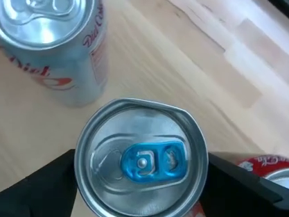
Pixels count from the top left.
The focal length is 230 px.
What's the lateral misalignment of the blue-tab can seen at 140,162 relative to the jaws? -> 0.3 centimeters left
